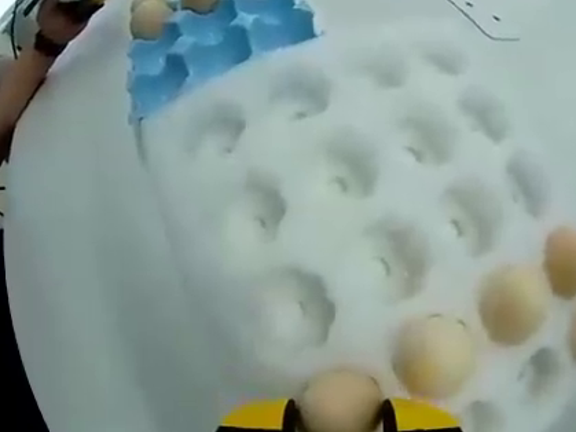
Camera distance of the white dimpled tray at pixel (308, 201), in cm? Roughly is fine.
14 centimetres
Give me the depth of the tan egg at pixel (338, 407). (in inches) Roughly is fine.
3 inches
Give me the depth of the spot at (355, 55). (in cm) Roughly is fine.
17 centimetres
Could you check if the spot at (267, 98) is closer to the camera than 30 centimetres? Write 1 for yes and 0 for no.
1
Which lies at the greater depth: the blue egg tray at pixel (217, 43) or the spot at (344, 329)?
the blue egg tray at pixel (217, 43)
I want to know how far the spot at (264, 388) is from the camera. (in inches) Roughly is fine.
5 inches
